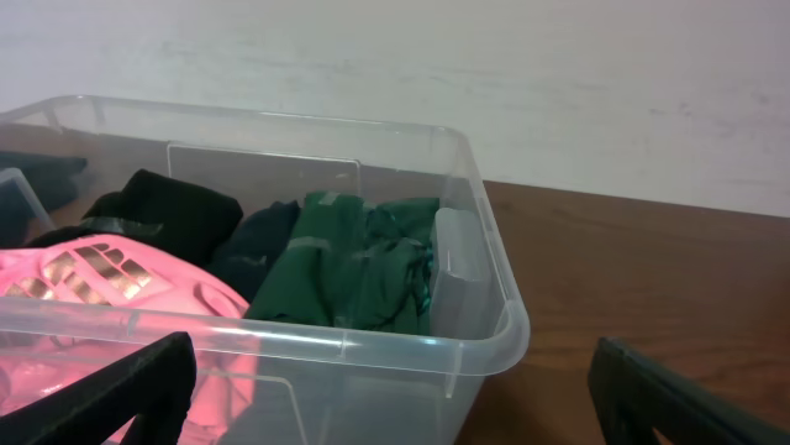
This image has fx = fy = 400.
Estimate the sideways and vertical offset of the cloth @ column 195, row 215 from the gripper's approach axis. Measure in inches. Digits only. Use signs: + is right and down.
-7.0, 2.9

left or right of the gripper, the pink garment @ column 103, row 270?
left

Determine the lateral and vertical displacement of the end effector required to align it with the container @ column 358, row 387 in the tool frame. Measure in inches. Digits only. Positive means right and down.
-0.6, 2.6

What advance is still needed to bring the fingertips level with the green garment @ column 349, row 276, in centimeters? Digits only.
18.3

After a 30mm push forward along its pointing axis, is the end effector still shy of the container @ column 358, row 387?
Yep

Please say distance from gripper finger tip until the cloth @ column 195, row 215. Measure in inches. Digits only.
12.6

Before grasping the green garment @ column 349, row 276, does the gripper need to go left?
Yep

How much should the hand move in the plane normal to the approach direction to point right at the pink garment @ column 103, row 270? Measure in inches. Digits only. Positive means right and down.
-7.4, 2.5

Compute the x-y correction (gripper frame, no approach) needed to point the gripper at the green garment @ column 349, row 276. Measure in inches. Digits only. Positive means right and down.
-1.3, 3.6

